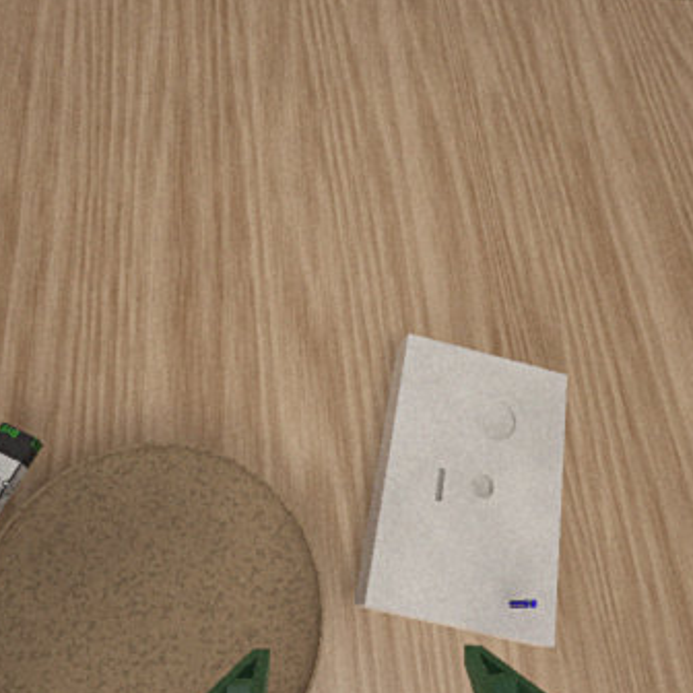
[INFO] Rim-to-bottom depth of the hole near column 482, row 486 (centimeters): 0.6
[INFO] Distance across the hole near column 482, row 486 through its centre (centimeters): 1.5
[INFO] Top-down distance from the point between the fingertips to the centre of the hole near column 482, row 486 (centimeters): 15.1
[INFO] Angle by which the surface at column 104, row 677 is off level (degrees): 0
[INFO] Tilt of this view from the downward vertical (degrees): 24
